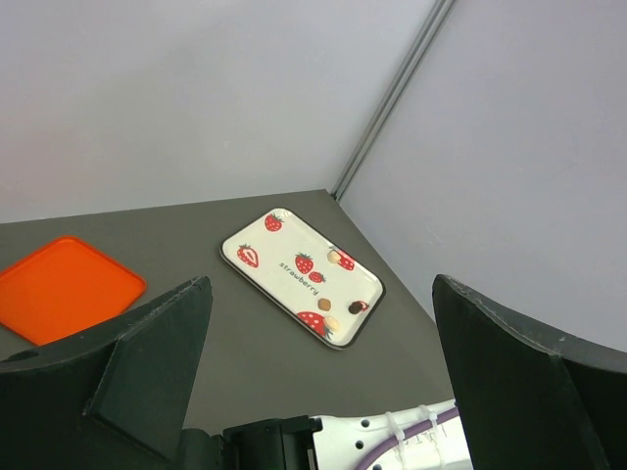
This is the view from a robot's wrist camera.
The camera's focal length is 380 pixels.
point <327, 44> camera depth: 78 centimeters.
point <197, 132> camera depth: 77 centimeters.
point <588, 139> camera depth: 69 centimeters.
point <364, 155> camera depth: 111 centimeters.
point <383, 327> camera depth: 87 centimeters.
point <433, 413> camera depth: 34 centimeters.
